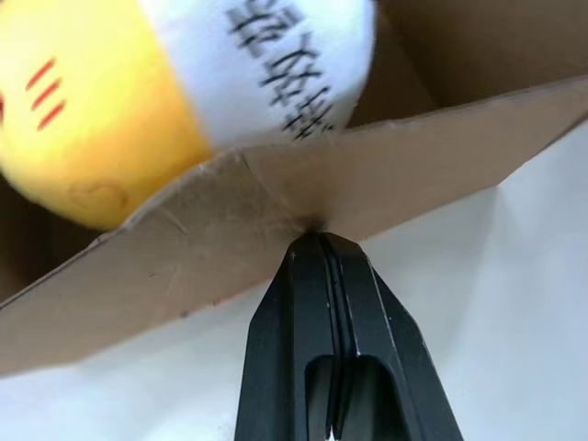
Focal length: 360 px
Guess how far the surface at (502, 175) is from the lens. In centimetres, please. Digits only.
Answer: 12.9
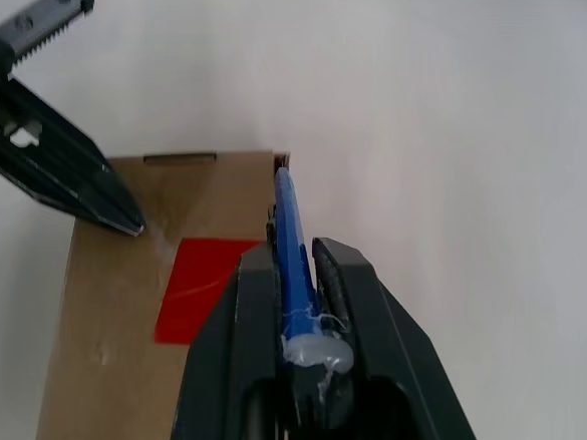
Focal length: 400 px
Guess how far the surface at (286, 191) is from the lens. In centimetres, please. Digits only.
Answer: 11.7
